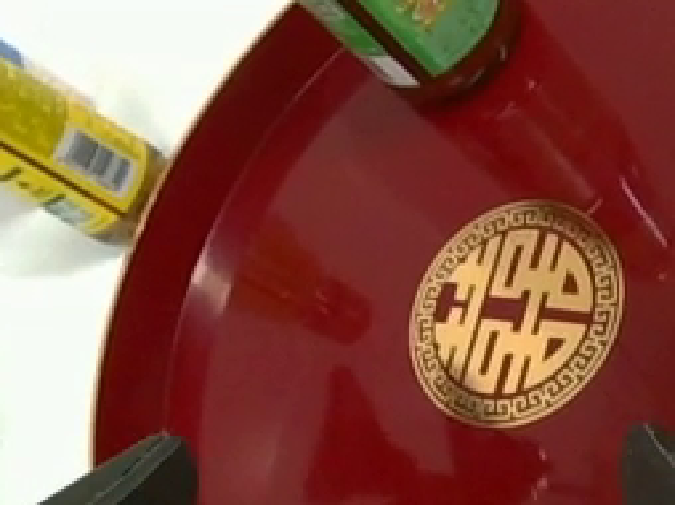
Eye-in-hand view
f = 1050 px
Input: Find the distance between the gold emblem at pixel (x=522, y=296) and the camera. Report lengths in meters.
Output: 0.306
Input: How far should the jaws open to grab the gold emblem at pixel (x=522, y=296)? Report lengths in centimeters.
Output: 7.0
